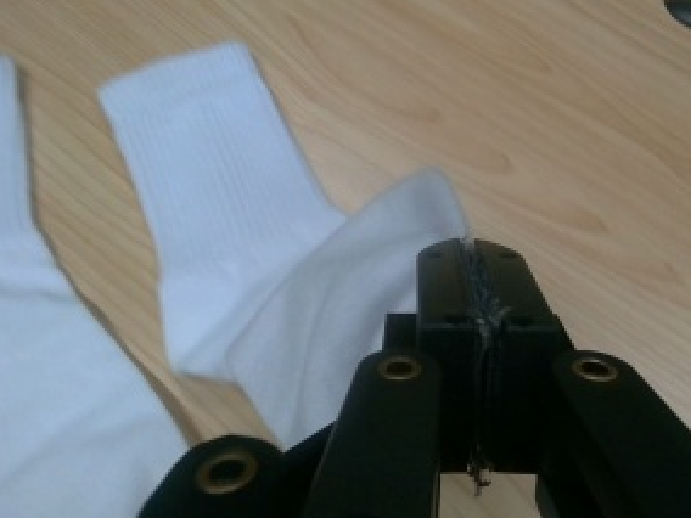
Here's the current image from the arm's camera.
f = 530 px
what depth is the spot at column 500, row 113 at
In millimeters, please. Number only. 250
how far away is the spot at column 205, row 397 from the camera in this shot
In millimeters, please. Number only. 202
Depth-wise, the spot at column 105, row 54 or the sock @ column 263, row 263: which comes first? sock @ column 263, row 263
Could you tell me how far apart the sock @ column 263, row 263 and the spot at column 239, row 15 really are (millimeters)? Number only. 143
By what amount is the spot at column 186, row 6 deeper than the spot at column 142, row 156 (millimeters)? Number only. 39
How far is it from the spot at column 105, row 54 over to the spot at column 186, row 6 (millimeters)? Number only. 48
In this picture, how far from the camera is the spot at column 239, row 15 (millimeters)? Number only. 282
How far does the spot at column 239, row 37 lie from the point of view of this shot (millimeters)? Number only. 276
